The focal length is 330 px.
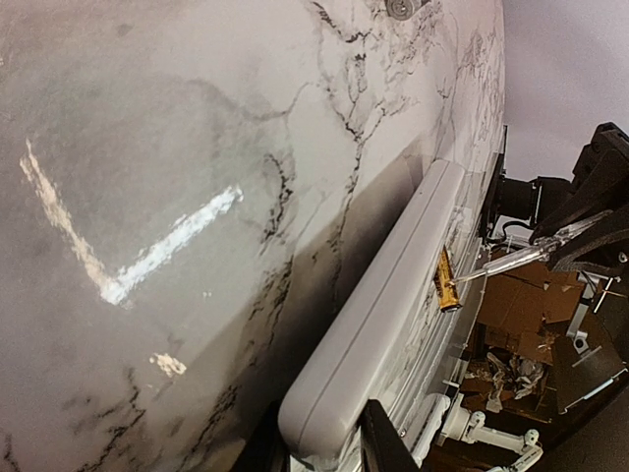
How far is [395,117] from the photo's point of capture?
0.117 meters

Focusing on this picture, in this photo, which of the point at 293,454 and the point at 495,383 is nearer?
the point at 293,454

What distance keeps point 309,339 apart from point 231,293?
0.041 m

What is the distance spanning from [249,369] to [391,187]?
86 millimetres

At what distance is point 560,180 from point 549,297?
2169mm

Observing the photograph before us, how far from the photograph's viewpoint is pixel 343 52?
81 millimetres

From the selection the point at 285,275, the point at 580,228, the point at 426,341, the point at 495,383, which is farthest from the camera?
the point at 495,383

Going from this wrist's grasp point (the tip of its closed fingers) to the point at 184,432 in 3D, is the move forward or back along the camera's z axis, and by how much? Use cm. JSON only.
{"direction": "back", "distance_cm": 3.0}

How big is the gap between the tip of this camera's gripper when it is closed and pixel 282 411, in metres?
0.033

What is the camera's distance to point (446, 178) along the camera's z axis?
12.8 centimetres

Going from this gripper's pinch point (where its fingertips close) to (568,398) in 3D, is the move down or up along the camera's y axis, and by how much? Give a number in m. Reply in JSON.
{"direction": "down", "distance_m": 0.313}

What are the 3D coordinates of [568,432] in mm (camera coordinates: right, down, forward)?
(3096, 2364, 2879)

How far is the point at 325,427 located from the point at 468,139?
0.827 feet

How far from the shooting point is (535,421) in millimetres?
2918

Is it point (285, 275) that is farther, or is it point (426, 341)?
point (426, 341)

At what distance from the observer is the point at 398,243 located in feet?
0.327

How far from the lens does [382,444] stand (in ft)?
0.217

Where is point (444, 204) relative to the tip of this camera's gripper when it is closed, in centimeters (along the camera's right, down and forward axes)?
(4.4, -6.7, 2.3)

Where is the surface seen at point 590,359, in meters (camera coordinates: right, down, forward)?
(0.702, 0.304, 0.632)

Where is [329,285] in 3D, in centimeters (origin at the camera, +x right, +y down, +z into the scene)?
(0.3, 1.3, 10.3)

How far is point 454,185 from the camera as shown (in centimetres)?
12.6

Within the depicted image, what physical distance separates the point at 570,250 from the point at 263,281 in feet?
0.495

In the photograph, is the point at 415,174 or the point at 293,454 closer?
the point at 293,454

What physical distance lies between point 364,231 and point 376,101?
0.045m

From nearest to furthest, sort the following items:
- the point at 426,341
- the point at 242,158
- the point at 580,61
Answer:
1. the point at 242,158
2. the point at 426,341
3. the point at 580,61

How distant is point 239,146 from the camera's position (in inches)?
2.40

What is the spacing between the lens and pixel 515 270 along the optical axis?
2.071 meters
